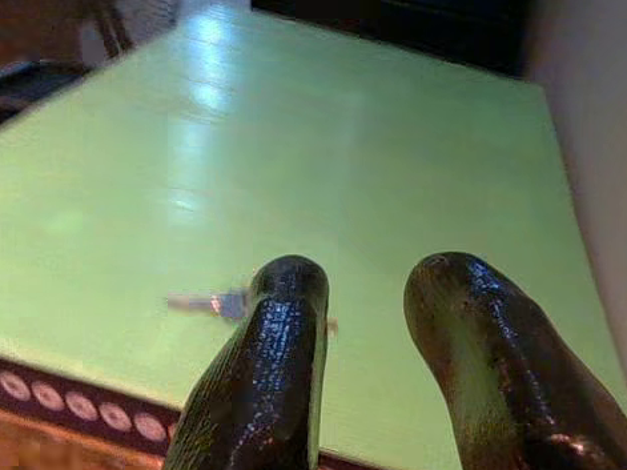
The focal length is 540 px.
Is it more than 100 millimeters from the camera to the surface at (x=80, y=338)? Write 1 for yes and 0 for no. 1
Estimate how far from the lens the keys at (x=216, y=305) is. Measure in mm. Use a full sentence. The distance from the camera to the keys at (x=216, y=305) comes out to 303 millimeters.
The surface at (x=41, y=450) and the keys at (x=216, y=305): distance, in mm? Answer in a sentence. Going straight from the surface at (x=41, y=450) to the keys at (x=216, y=305) covers 119 millimeters.
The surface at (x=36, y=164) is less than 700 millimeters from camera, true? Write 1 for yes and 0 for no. 1
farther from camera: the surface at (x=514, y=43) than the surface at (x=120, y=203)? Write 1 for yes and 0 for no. 1
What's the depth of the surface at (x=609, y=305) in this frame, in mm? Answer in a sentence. Judging by eye, the surface at (x=609, y=305) is 351 millimeters from the camera.
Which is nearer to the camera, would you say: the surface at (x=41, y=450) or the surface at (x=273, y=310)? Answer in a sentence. The surface at (x=41, y=450) and the surface at (x=273, y=310) differ in depth, and the closer of them is the surface at (x=273, y=310).
